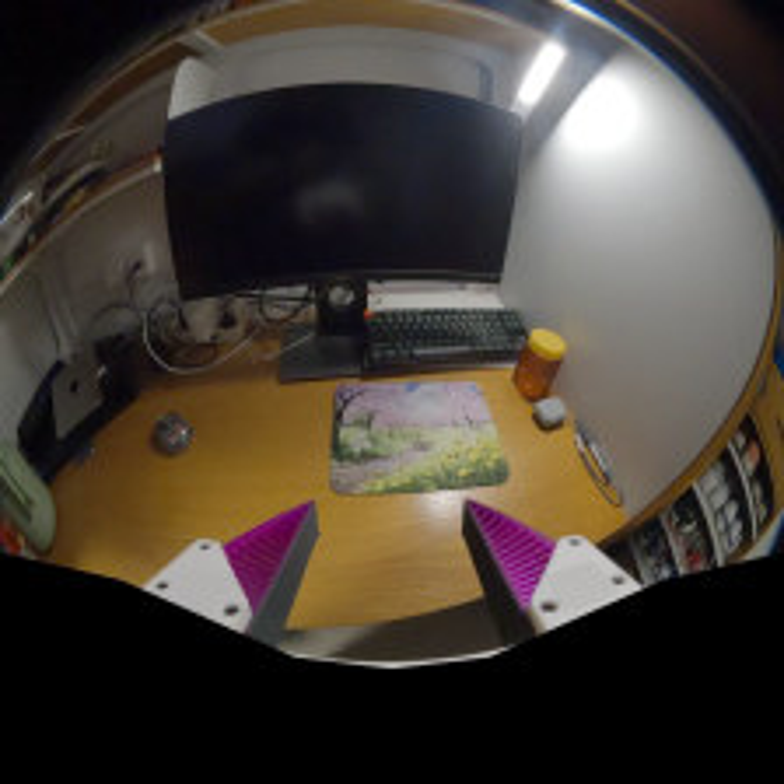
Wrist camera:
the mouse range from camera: 496 millimetres
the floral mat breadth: 267 millimetres
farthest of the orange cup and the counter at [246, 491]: the orange cup
